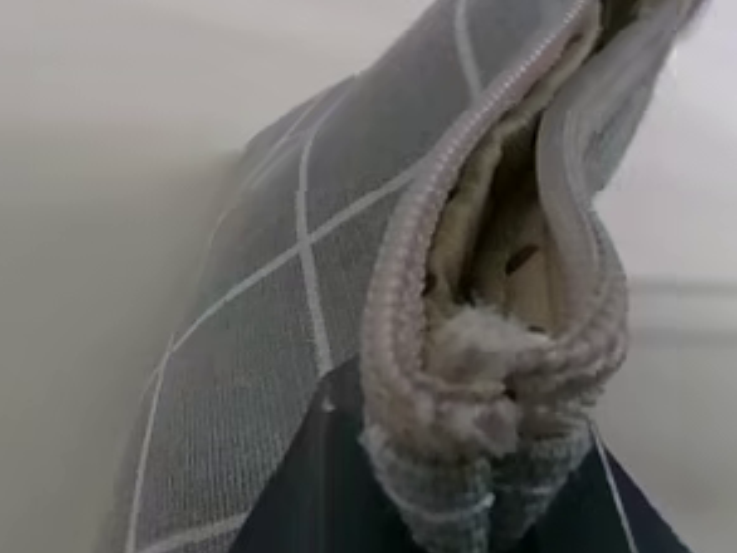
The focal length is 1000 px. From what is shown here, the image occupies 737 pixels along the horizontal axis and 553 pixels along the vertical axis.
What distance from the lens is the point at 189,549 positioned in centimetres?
11.3

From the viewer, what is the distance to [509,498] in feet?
0.211

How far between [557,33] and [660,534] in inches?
2.28

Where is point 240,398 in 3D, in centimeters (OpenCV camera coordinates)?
(-1.7, 1.6, 12.7)

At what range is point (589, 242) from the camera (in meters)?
0.077

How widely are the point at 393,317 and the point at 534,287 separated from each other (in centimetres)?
1.5

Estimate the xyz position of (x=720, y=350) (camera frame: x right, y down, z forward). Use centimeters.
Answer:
(11.3, 2.4, 31.9)

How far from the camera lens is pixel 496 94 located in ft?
0.315

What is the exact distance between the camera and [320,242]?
140 mm

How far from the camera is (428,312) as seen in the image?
0.070 m

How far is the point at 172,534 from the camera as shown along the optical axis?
0.117 m

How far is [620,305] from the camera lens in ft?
0.233

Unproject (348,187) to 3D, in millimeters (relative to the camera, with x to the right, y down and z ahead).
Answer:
(-3, -13, 143)

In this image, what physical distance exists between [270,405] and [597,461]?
58mm

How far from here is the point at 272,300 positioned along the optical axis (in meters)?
0.139
